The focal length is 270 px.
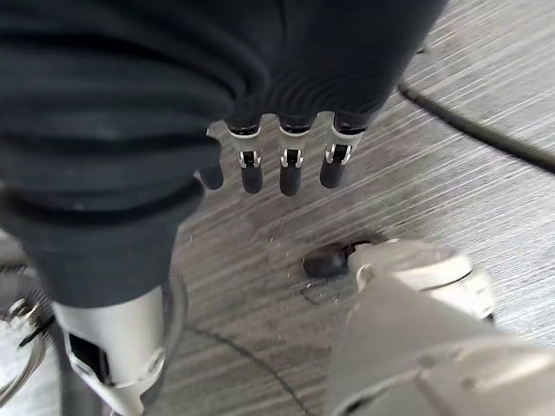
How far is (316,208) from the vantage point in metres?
0.629

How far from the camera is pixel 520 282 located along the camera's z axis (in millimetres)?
549

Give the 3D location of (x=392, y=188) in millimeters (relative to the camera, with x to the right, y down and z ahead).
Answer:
(272, -70, 585)

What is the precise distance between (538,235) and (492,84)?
1.005ft

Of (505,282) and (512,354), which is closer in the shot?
(512,354)

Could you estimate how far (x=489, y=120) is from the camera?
531 millimetres

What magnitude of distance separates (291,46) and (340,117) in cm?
6.9

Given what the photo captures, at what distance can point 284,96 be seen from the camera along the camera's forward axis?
0.084m

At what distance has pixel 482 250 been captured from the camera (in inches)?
22.02

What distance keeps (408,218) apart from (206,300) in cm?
53.2

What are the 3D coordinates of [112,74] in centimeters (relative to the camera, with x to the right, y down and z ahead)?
(-2.5, -2.4, 4.4)

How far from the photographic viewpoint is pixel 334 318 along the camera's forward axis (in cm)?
65.3

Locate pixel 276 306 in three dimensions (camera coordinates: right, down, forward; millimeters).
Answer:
(29, 213, 687)

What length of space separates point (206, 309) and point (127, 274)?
2.383 ft

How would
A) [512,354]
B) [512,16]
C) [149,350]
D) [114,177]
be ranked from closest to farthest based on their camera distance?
[114,177]
[149,350]
[512,354]
[512,16]

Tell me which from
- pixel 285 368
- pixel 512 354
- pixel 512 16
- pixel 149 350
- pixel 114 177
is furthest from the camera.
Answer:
pixel 285 368

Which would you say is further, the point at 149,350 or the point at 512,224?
the point at 512,224

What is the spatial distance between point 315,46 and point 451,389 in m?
0.167

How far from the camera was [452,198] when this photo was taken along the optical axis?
56.1 cm

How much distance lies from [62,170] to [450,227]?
668 mm

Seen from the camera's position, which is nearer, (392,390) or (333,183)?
(392,390)

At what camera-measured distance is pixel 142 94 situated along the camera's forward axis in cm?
4.9

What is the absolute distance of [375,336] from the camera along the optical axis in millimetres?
222
